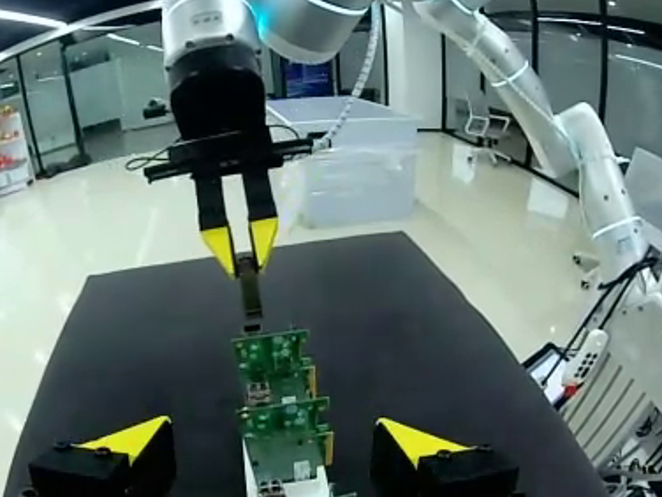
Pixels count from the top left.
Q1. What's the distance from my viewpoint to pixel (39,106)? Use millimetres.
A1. Around 4281 mm.

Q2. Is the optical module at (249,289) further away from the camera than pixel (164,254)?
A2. No.

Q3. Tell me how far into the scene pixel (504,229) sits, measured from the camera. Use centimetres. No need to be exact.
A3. Around 280 cm.

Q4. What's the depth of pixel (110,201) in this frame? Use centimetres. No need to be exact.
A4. Around 340 cm.

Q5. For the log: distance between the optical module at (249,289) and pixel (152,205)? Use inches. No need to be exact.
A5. Around 134 in.

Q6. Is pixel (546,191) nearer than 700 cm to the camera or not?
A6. Yes.

